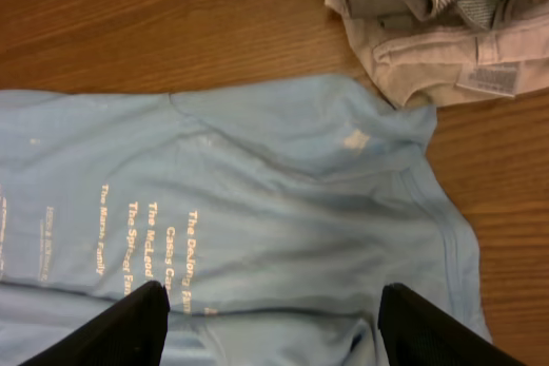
L/R offset to the white tag from the tips, in centimeters? Format: JSON Use signs: + is right.
=> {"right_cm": 14.5}
Looking through the gripper camera, what's the vertical distance between the gripper's aim line and the white tag, in centimeters? Format: JSON Use signs: + is up.
=> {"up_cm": 3.5}
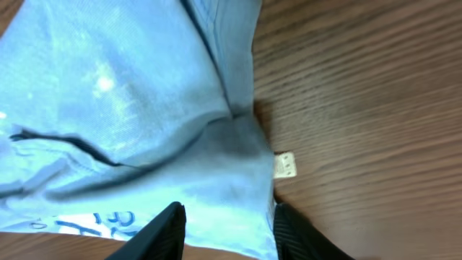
L/R offset to the white tag from the tips, in centimeters? Format: JSON Count right as positive.
=> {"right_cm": 4.0}
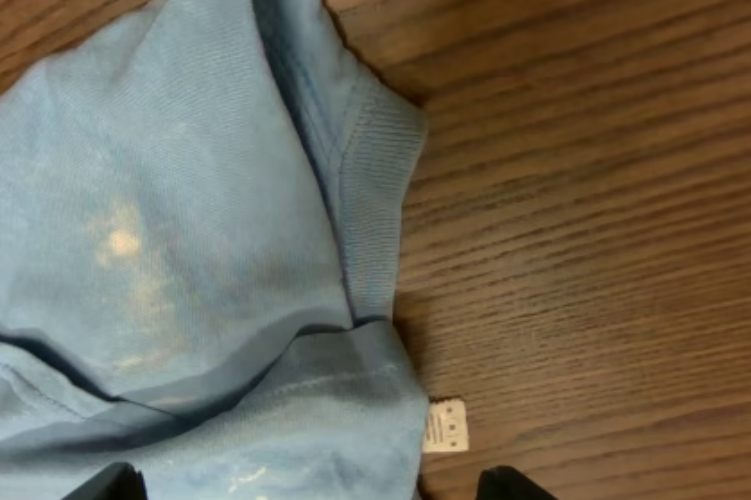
L/R offset to the white tag from the tips, in centimeters? Format: JSON Count right as positive.
=> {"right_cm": 4.9}
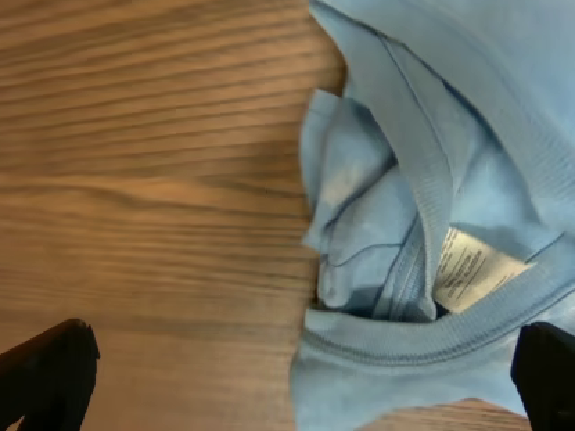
L/R offset to the white tag from the tips, in centimeters? Format: JSON Count right as positive.
=> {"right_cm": 7.7}
